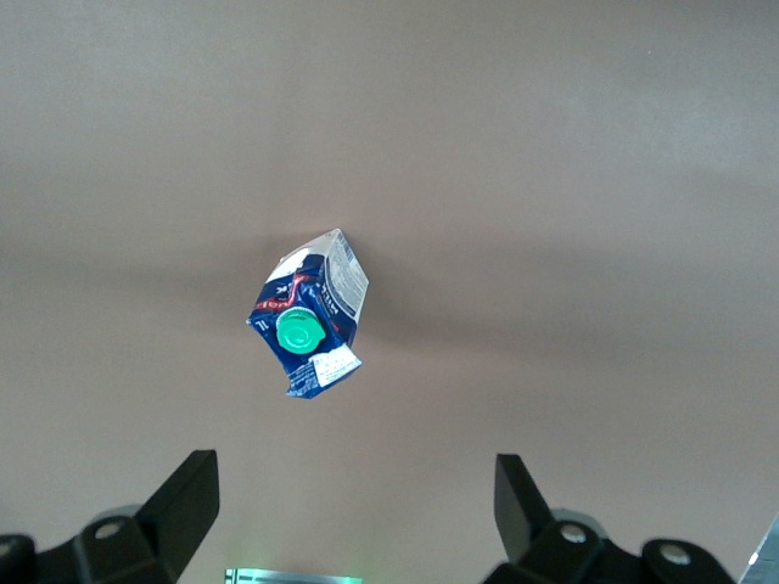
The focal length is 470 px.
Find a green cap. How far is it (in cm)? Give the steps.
Pixel: (298, 329)
Edge pixels: (288, 309), (309, 351)
Apparent size = √((309 - 288)² + (351 - 309)²) = 47 px
Physical size ≈ 3.5 cm
Depth = focal length × physical size / apparent size = 470 × 3.5 / 47 = 35.0 cm
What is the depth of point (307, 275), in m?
0.372
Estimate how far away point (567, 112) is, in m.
0.475
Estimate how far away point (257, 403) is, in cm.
57.0
